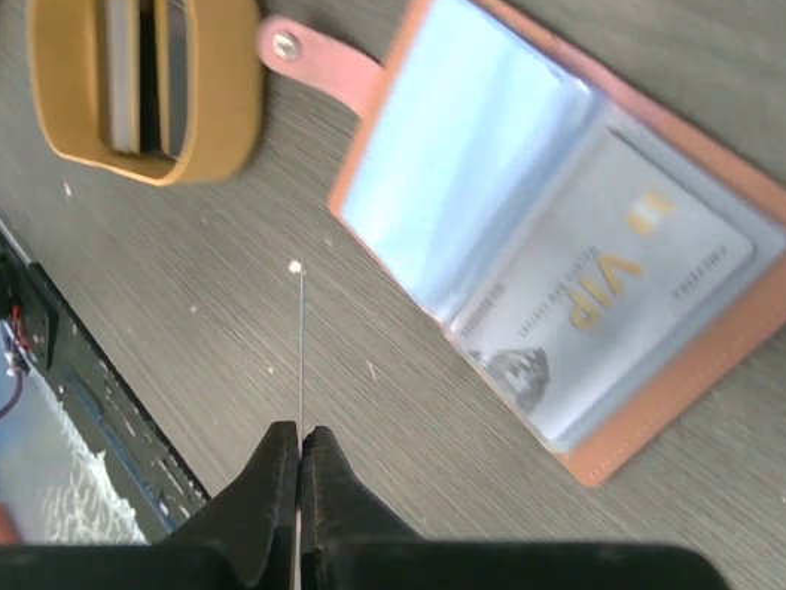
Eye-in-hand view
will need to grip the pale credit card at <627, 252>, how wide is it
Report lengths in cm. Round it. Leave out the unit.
5
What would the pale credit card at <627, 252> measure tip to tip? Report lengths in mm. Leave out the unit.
83
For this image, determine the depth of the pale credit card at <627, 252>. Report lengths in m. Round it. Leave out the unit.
0.19
